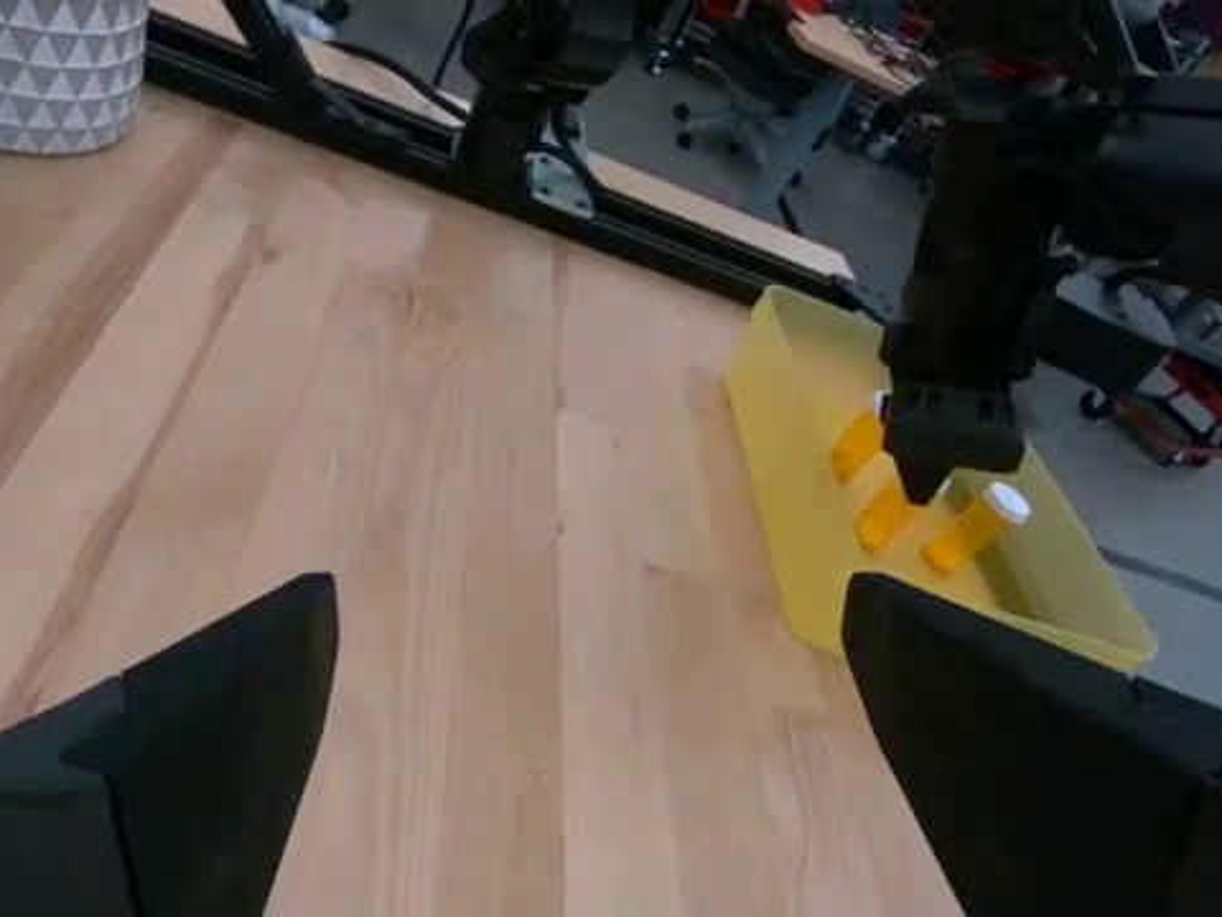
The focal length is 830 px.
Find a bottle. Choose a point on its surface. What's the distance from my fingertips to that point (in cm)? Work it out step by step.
Where the fingertips would meet: pixel (590, 604), depth ≈ 10.9 cm
Bottle: pixel (996, 510), depth ≈ 47.4 cm
Ahead = object depth - fingertip depth = 47.4 - 10.9 = 36.5 cm
Right of the fingertips ≈ 27.0 cm
Down from the fingertips ≈ 0.9 cm
Total distance = √(ahead² + right² + down²) = √(36.5² + 27.0² + 0.9²) = 45.4 cm
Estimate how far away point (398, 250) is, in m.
0.532
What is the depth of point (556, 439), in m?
0.461
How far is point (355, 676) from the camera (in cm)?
31.5
